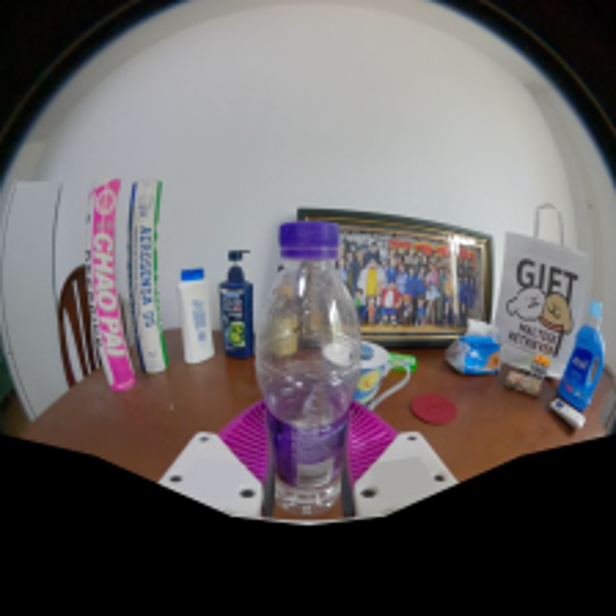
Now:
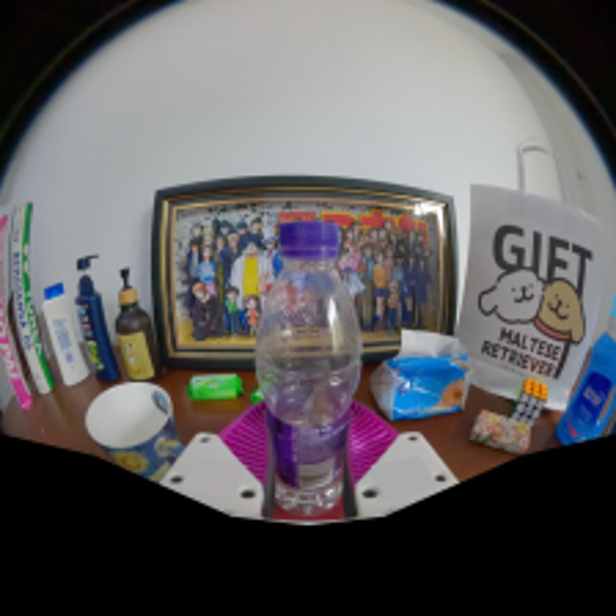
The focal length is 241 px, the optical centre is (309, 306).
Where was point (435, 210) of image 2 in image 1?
[481, 244]
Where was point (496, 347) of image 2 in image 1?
[517, 336]
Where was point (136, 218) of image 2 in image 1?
[264, 225]
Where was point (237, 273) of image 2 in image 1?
[362, 279]
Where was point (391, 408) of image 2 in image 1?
[463, 364]
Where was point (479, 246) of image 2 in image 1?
[508, 272]
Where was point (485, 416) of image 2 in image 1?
[512, 373]
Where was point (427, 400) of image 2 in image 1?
[480, 363]
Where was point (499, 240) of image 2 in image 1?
[520, 268]
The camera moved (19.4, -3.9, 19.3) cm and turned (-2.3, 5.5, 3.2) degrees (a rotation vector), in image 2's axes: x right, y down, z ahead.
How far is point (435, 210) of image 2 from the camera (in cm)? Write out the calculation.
Same point in image 1: (481, 244)
Lens distortion: too large to triangulate
Depth ~ 42.4 cm
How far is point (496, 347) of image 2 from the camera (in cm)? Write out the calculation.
Same point in image 1: (517, 336)
Lens distortion: too large to triangulate
Depth ~ 30.4 cm
